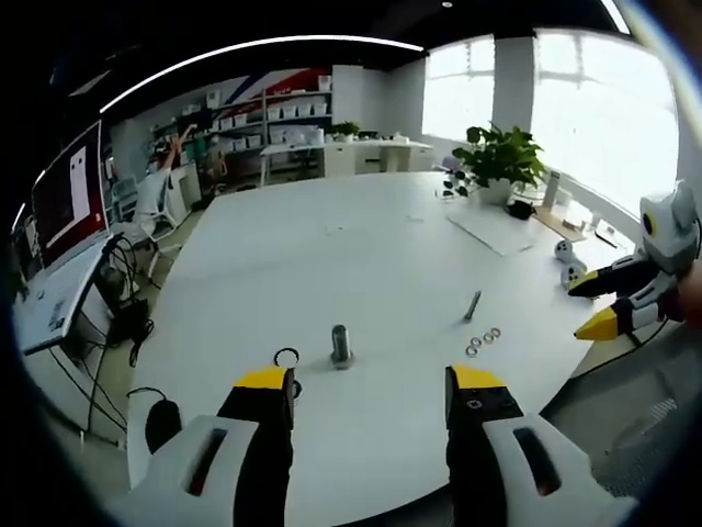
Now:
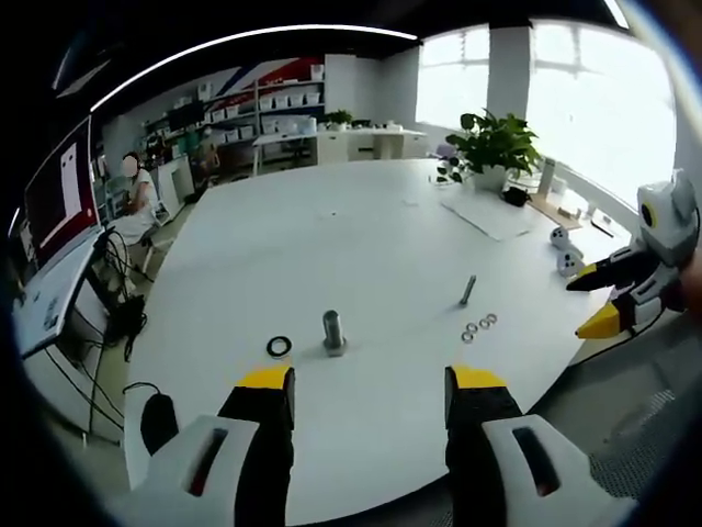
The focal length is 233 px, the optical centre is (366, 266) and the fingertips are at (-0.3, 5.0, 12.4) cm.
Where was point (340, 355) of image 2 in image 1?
[347, 368]
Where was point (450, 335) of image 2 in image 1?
[454, 349]
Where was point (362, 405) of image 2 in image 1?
[367, 417]
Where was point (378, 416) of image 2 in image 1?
[383, 427]
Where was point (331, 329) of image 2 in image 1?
[339, 343]
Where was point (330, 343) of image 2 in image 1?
[338, 356]
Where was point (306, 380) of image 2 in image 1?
[312, 391]
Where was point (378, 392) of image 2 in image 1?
[384, 404]
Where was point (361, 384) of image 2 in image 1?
[367, 397]
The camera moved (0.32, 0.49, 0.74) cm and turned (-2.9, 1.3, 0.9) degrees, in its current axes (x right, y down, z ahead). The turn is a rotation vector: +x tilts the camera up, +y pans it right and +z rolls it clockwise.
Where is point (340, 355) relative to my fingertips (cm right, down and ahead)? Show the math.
Match in image 1: (347, 368)
Lens distortion: small
Without the rotation = (347, 368) rotated by (2.9, -1.3, -0.9) degrees = (344, 355)
Shift in x = 344 − 340 = 4 px, too small to triangulate
Depth by eye ≈ 28.2 cm
Right of the camera ≈ -3.3 cm
Down from the camera ≈ 11.4 cm
Offset = (right, down, depth) − fingertips = (-3.3, 11.4, 28.2) − (-0.3, 5.0, 12.4) = (-3.0, 6.4, 15.8) cm
Would the fingertips close on that exact spot? no
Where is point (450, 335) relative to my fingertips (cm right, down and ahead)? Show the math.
Match in image 1: (454, 349)
Lens distortion: small
Without the rotation = (454, 349) rotated by (2.9, -1.3, -0.9) degrees = (448, 334)
Shift in x = 448 − 450 = -2 px, too small to triangulate
Depth by eye ≈ 30.7 cm
Right of the camera ≈ 12.0 cm
Down from the camera ≈ 9.8 cm
Offset = (right, down, depth) − fingertips = (12.0, 9.8, 30.7) − (-0.3, 5.0, 12.4) = (12.3, 4.8, 18.3) cm
Would the fingertips close on that exact spot? no
